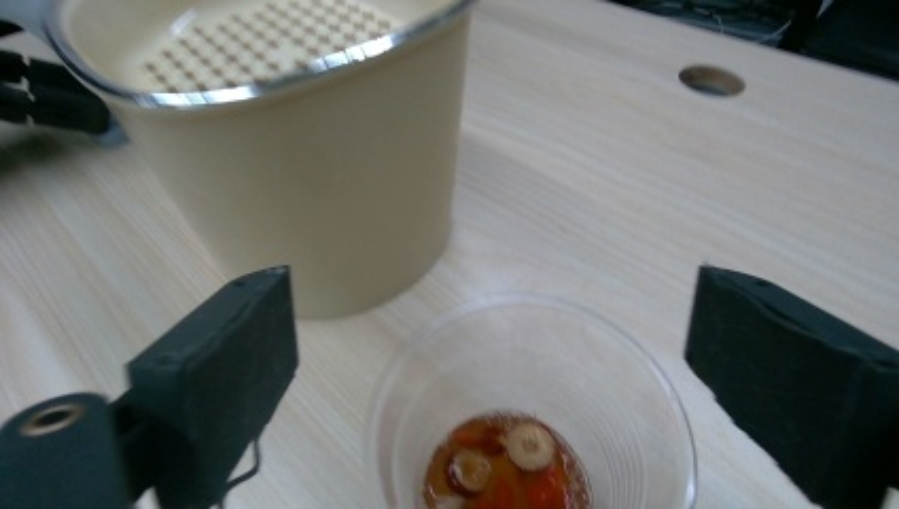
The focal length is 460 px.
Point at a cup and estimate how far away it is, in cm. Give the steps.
Pixel: (522, 355)
Edge pixels: (374, 401), (677, 401)
Span in pixels = 677 − 374 = 303 px
Actual span ≈ 13.0 cm
Distance = focal length × actual span / span in pixels = 460 × 13.0 / 303 = 19.7 cm
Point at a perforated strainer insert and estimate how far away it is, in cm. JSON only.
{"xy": [242, 47], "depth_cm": 19.8}
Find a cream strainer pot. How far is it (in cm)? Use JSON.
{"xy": [283, 100], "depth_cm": 13.3}
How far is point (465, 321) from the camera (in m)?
0.227
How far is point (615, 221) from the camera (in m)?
0.269
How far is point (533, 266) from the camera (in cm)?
24.9
